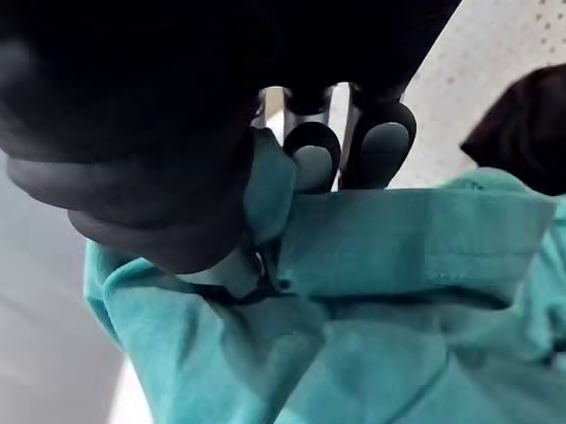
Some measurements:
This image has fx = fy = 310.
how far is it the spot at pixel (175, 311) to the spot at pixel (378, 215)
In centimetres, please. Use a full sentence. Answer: The spot at pixel (378, 215) lies at a distance from the spot at pixel (175, 311) of about 7.0 cm.
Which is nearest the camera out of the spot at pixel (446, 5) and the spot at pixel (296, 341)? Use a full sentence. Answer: Out of the spot at pixel (446, 5) and the spot at pixel (296, 341), closest to the camera is the spot at pixel (446, 5).
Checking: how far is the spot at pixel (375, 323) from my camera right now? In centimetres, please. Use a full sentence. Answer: The spot at pixel (375, 323) sits 9.3 cm from the camera.
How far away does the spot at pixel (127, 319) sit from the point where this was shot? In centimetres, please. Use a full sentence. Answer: In this image, the depth of the spot at pixel (127, 319) is roughly 9.8 cm.
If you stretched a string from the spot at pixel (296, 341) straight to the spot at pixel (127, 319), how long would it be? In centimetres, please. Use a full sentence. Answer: The distance of the spot at pixel (296, 341) from the spot at pixel (127, 319) is about 5.4 cm.
